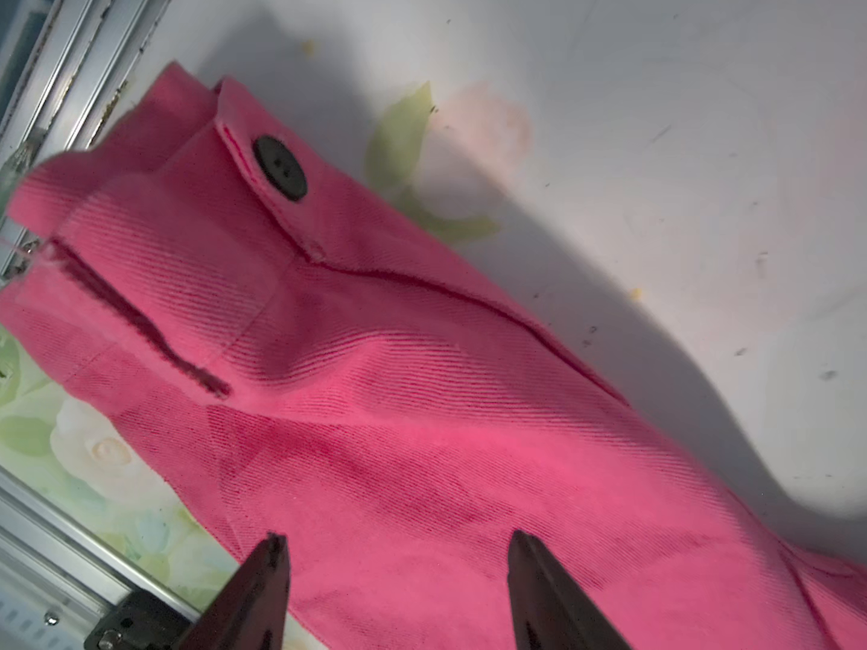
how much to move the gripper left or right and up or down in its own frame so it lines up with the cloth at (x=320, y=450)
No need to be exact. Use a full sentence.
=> Aligning the claw with the cloth at (x=320, y=450) in gripper coordinates takes 3 cm to the left and 4 cm down.
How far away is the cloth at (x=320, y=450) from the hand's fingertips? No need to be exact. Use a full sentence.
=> The Euclidean distance from the gripper fingertips to the cloth at (x=320, y=450) is 9 cm.
